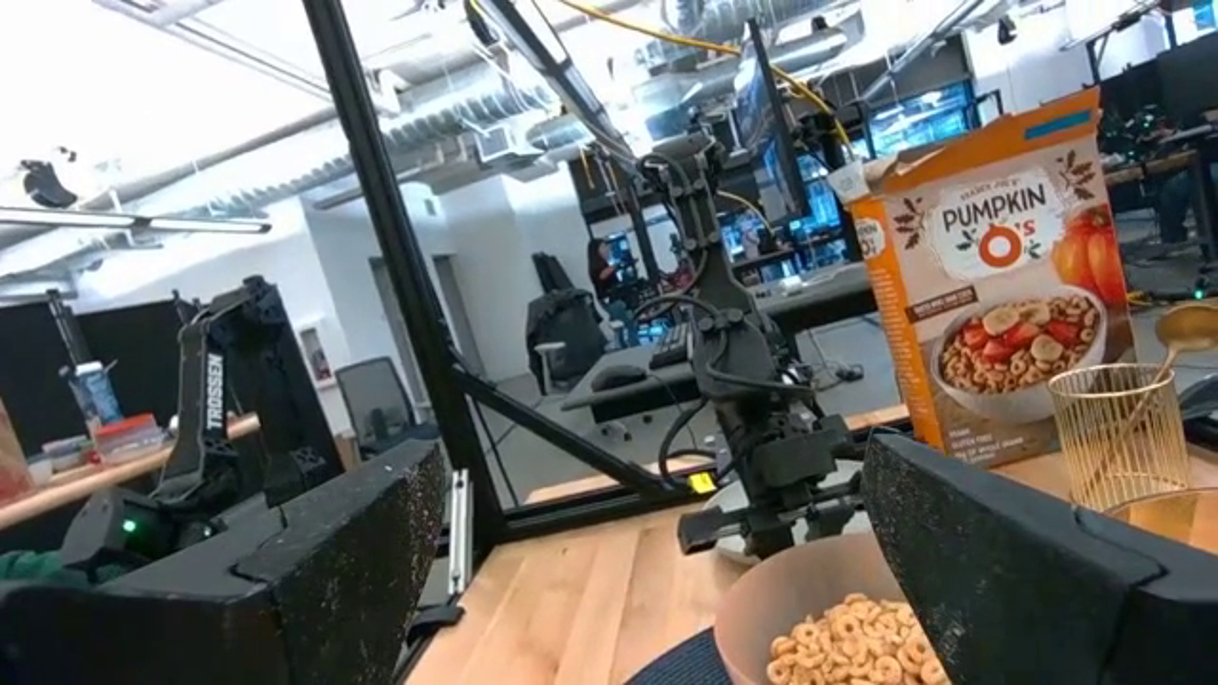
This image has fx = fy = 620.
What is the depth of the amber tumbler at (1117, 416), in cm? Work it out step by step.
True size ~ 10.9 cm
Endpoints: (1108, 365), (1133, 500)
Size in pixels = sqrt((1133 - 1108)**2 + (500 - 365)**2) = 137 px
Distance = focal length * true size / size in pixels = 620 * 10.9 / 137 = 49.3 cm
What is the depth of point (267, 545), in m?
0.07
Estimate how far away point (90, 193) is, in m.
4.48
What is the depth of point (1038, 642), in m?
0.07
